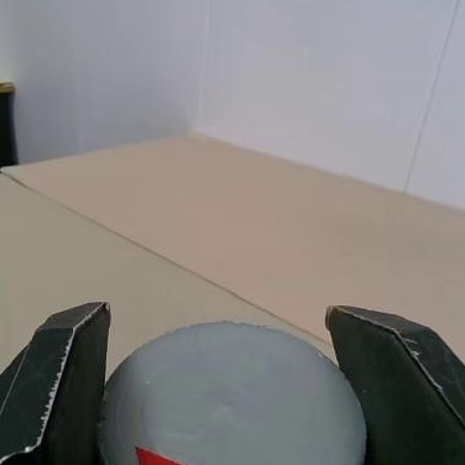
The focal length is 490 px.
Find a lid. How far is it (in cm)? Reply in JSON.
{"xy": [233, 419], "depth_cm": 7.7}
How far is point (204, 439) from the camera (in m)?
0.075
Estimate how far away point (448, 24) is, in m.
0.563
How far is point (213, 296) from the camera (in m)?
0.410
